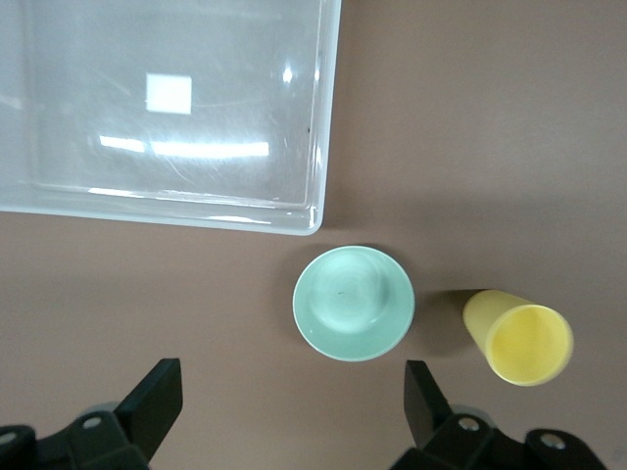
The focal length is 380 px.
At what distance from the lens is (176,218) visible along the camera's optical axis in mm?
311

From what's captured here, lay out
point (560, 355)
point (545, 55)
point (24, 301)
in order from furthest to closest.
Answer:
point (24, 301) → point (545, 55) → point (560, 355)

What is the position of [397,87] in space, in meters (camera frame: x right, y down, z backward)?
(0.081, -0.153, -0.382)

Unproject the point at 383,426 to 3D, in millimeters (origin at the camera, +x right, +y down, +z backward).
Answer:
(79, 222, -448)

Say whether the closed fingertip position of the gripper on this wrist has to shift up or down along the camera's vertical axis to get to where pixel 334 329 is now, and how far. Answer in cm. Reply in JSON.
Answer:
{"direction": "down", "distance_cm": 3.9}

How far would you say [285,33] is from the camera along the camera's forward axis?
1.225ft

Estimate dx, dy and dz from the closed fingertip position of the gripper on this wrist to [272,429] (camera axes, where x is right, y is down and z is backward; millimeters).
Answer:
(-42, 163, -284)

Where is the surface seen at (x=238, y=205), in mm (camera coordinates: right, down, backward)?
(-83, -36, -403)

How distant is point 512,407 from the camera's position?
444 millimetres

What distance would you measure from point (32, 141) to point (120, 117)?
96mm

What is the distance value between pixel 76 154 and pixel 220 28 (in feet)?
0.647

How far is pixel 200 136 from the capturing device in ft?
1.280

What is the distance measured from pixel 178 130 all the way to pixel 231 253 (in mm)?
138

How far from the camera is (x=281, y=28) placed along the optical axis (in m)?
0.373

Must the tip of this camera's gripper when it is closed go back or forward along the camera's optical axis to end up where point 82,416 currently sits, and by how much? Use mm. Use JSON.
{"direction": "back", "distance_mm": 58}

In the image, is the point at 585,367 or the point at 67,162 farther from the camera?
the point at 585,367

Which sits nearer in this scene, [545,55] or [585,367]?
[545,55]

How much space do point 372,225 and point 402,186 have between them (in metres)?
0.051

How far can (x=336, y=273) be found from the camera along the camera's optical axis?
416 mm

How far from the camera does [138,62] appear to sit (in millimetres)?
378

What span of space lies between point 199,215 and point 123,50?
18.5cm

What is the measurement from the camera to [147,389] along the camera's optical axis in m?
0.124

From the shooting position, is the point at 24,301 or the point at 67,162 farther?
the point at 24,301

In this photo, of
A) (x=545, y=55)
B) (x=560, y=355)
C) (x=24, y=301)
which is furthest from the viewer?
(x=24, y=301)

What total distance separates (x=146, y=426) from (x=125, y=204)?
0.294m

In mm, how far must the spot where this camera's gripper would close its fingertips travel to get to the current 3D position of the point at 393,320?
258

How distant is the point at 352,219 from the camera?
405 mm
